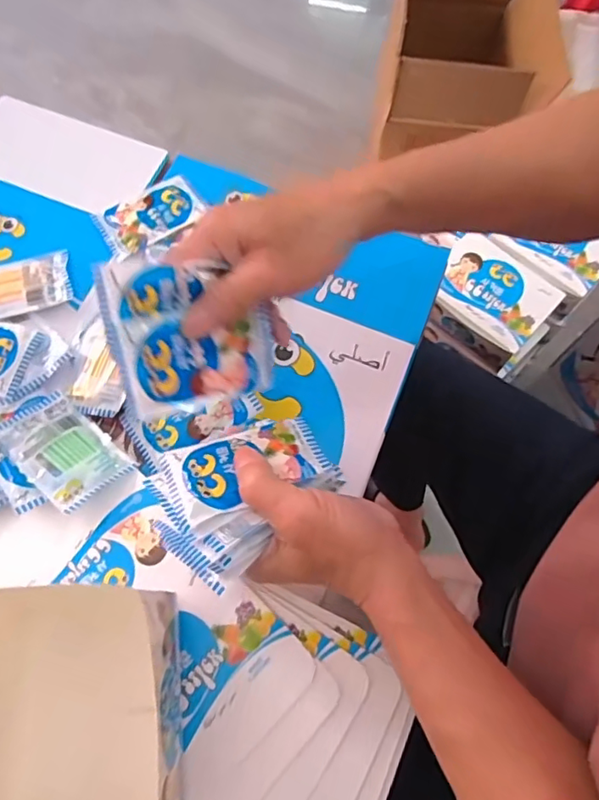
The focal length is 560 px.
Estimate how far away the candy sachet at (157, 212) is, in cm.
54.2
